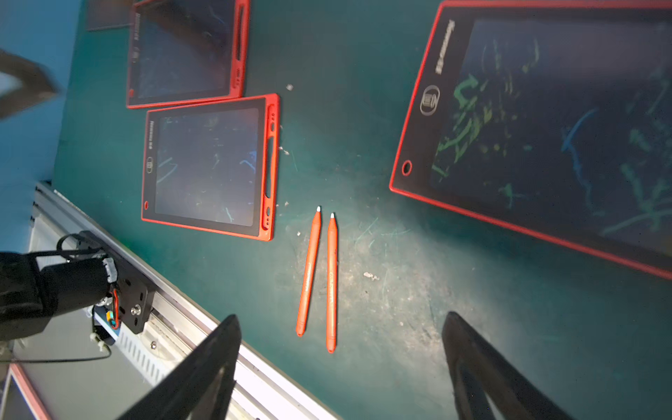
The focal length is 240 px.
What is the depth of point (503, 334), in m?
0.169
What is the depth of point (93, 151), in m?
0.389
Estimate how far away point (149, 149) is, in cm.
33.0
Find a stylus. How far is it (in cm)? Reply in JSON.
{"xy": [313, 241], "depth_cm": 22.7}
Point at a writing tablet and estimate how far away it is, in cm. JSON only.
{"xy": [211, 145], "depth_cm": 28.3}
